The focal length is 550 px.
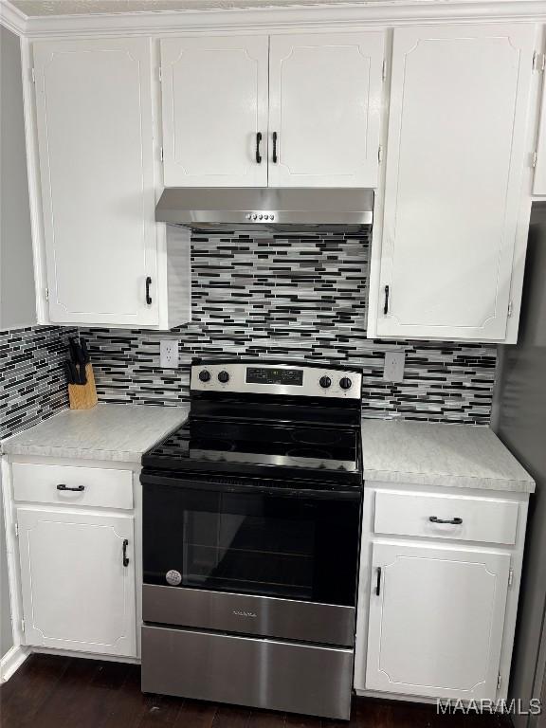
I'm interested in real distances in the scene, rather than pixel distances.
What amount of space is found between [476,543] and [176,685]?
3.78 ft

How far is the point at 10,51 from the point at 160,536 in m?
1.76

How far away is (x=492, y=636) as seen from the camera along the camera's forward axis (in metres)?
1.84

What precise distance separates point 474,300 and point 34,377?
171 centimetres

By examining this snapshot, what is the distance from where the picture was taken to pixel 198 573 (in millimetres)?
1896

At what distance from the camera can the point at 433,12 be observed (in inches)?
70.3

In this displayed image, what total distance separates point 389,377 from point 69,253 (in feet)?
4.49

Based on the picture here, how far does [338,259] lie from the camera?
2.29m

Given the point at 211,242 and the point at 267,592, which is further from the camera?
the point at 211,242

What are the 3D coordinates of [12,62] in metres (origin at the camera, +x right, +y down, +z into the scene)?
(-0.91, -1.06, 1.93)

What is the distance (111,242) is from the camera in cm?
208

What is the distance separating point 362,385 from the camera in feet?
7.61

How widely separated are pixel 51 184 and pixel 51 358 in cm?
72

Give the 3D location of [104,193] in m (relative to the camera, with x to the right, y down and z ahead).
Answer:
(-0.62, -0.63, 2.04)

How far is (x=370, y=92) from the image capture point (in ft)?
6.10

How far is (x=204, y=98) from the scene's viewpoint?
6.33ft

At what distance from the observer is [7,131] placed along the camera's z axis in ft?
6.33

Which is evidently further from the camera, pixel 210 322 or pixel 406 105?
pixel 210 322

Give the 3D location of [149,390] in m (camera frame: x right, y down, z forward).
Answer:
(-0.56, 0.12, 2.51)

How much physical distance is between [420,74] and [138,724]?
238 cm
